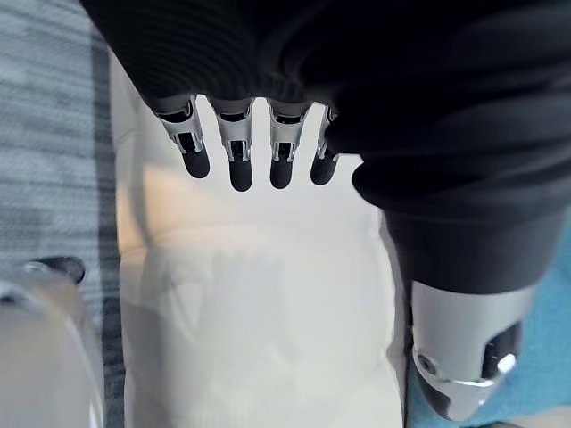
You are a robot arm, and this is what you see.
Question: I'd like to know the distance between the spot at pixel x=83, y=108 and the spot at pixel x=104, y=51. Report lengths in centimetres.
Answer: 15.9 cm

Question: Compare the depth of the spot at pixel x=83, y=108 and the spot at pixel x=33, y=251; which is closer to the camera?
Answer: The spot at pixel x=33, y=251

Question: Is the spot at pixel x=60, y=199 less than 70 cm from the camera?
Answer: Yes

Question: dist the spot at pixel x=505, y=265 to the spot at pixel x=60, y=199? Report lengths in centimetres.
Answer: 68.8 cm

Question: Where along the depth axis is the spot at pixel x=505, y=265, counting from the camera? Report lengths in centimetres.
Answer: 5.5 cm

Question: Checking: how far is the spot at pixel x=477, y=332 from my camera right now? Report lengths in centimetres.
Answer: 6.4 cm

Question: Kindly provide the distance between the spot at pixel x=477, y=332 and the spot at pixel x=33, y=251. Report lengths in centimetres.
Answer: 67.2 cm

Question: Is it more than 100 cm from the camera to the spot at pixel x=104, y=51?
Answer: No

